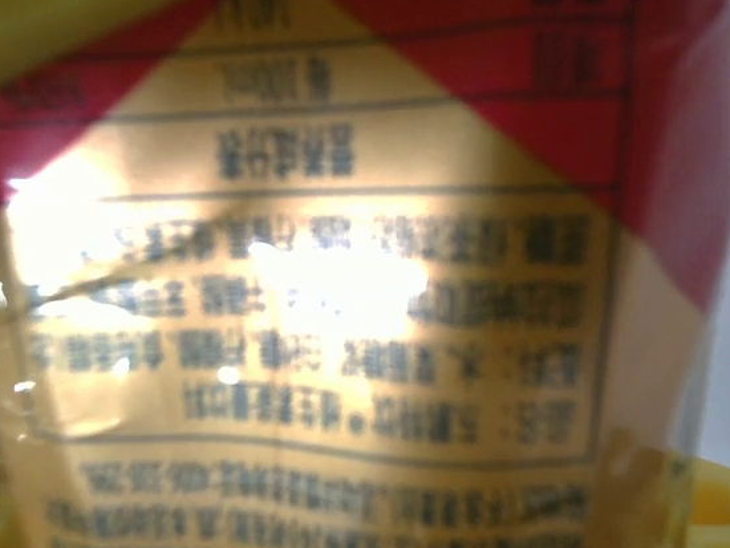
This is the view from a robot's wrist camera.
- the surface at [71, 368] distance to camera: 5 centimetres
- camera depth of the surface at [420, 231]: 5 centimetres
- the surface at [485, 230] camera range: 5 centimetres
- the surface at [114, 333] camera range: 5 centimetres
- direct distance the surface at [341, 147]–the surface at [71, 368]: 3 centimetres
